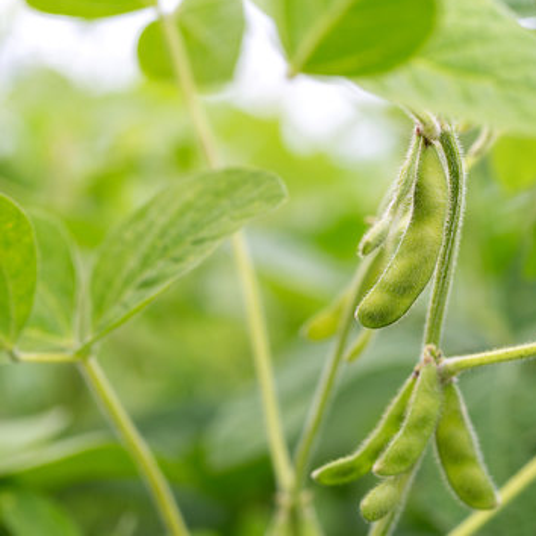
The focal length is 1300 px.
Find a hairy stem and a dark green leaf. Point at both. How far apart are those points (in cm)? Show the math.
Hairy stem: pixel (241, 262), depth ~ 45.9 cm
Dark green leaf: pixel (174, 238), depth ~ 36.7 cm
Gap across the image ~ 1.0 cm
Depth gap = 45.9 - 36.7 = 9.2 cm
Total distance = sqrt(gap across the image**2 + depth gap**2) = sqrt(1.0**2 + 9.2**2) = 9.3 cm
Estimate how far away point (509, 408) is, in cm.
54.9
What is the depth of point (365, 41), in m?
0.283
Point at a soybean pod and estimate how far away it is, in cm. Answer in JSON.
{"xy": [411, 249], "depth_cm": 30.9}
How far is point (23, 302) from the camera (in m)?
0.360
